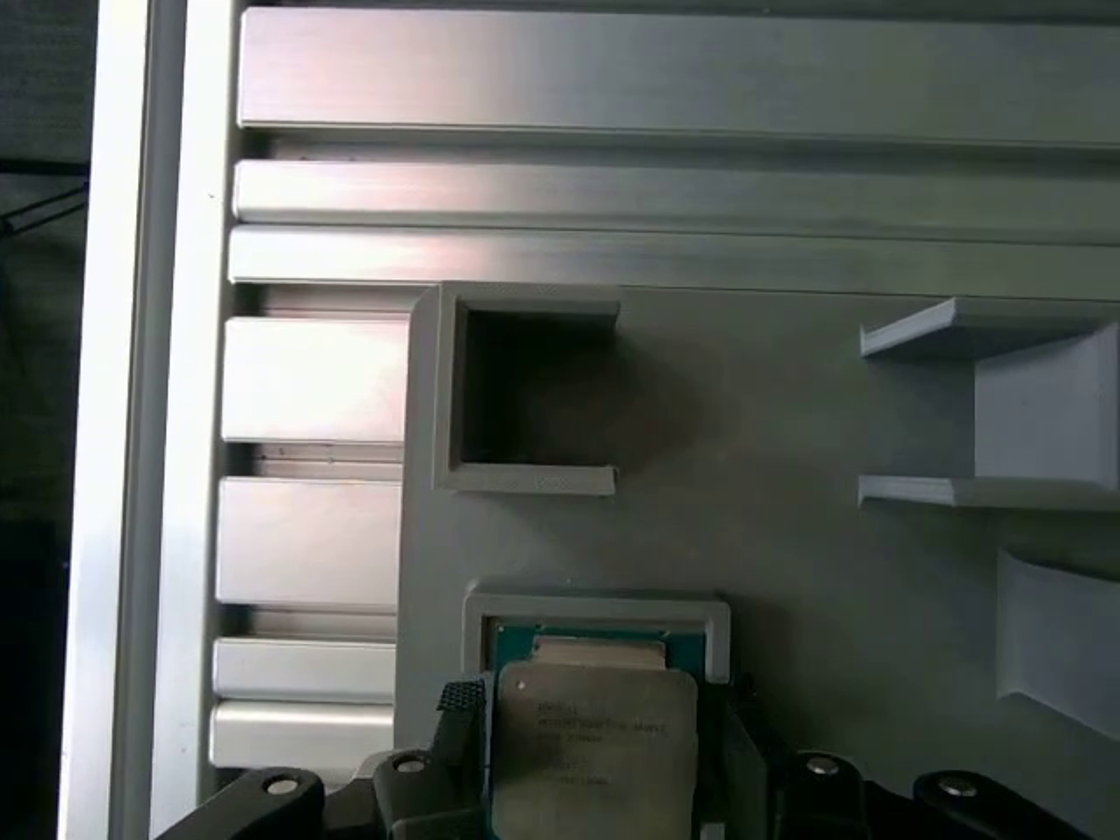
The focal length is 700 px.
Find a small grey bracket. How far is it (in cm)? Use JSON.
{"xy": [503, 336], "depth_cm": 15.3}
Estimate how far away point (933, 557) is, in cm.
16.3
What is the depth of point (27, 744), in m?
0.984
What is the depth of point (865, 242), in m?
0.172
